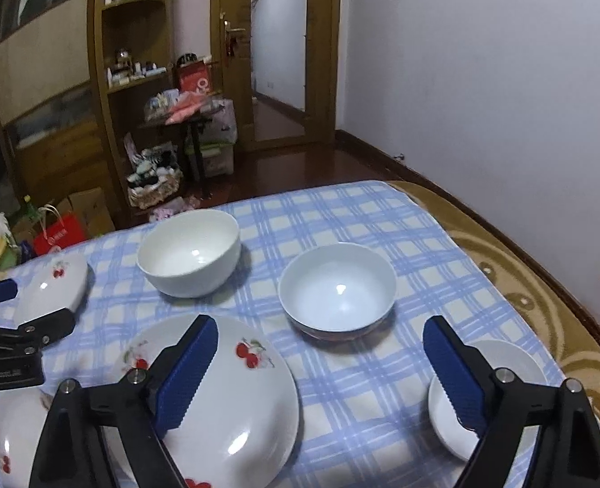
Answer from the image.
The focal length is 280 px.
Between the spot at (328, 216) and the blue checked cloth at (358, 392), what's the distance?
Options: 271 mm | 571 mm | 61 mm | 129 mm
271 mm
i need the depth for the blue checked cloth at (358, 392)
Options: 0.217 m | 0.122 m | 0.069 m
0.217 m
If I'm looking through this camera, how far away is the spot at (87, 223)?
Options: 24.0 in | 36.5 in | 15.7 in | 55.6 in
36.5 in
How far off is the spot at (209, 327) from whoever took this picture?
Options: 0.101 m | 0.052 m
0.101 m
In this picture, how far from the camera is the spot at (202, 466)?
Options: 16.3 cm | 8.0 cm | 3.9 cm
16.3 cm
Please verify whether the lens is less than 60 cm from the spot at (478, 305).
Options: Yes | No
Yes
